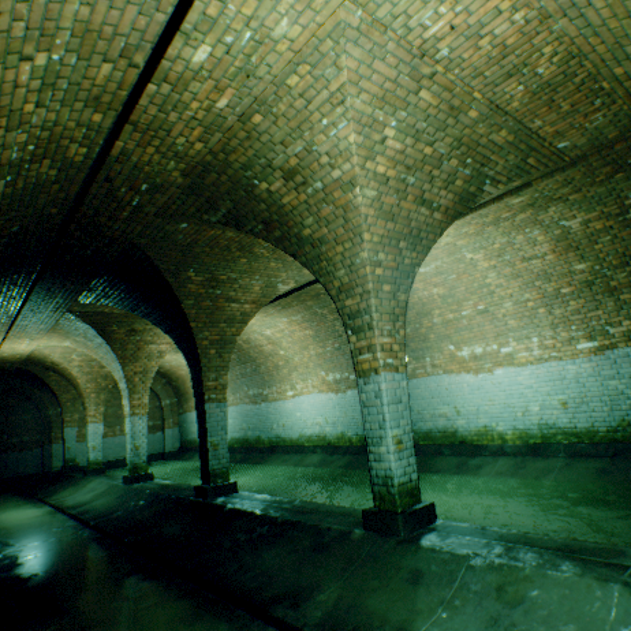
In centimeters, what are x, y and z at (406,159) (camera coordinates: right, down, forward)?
(101, -169, 468)

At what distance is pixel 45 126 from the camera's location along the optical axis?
4117mm

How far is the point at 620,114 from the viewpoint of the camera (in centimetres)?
466

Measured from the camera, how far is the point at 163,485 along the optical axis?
37.6 feet

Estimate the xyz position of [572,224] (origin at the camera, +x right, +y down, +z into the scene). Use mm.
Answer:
(4454, -1562, 7100)

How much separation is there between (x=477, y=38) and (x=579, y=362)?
6.51m

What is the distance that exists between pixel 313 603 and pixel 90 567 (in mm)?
4512

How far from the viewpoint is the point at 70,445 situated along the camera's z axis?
66.6ft

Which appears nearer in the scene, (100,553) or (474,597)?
(474,597)

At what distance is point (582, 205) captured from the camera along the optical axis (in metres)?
6.73

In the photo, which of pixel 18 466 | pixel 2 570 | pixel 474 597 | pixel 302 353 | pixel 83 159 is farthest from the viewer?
pixel 18 466

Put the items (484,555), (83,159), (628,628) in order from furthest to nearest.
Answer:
(83,159) → (484,555) → (628,628)

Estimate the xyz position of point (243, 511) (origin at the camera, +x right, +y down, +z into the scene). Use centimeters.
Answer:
(-112, 319, 723)

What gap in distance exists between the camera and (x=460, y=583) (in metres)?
3.70

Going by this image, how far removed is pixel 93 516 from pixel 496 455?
913 cm

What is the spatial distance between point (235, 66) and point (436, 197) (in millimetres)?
2758

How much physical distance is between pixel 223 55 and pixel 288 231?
7.89ft

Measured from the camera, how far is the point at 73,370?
16.3 meters

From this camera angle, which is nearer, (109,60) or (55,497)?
(109,60)

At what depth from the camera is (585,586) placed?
10.0 ft

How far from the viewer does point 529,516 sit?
6.19 m

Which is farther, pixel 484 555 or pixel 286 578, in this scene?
pixel 286 578

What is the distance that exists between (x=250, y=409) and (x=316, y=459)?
16.1 ft
